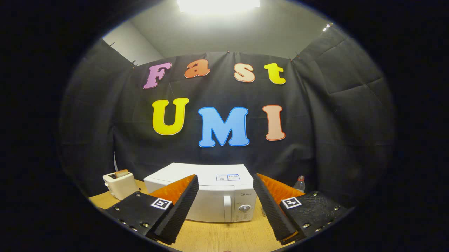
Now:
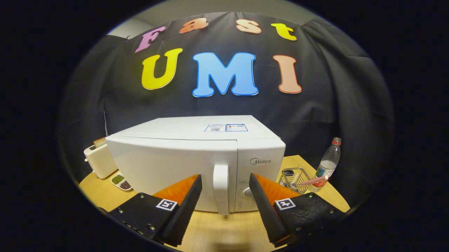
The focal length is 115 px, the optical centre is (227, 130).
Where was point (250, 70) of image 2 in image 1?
[244, 124]
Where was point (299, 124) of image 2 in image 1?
[283, 163]
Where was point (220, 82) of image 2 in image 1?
[220, 135]
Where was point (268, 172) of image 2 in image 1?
[251, 201]
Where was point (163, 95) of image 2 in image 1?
[173, 140]
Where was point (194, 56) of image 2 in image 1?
[199, 110]
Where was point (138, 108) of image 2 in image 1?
[150, 148]
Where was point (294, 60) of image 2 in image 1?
[280, 108]
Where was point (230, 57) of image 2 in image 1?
[228, 113]
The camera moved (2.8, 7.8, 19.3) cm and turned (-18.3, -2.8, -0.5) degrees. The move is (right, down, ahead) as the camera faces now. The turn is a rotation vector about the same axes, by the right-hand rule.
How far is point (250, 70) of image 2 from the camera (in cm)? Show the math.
In image 1: (244, 124)
Lens distortion: too large to triangulate
Depth by eye ≈ 52.8 cm
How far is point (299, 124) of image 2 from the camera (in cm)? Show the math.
In image 1: (283, 163)
Lens distortion: too large to triangulate
Depth by eye ≈ 55.4 cm
